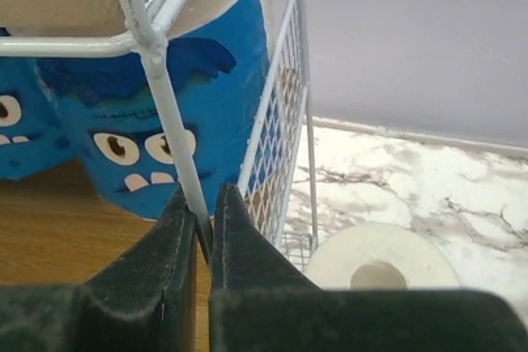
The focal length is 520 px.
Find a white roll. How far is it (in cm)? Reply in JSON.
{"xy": [375, 255], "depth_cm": 37.6}
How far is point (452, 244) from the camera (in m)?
0.499
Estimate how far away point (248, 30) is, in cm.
20.5
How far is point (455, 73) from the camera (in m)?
0.550
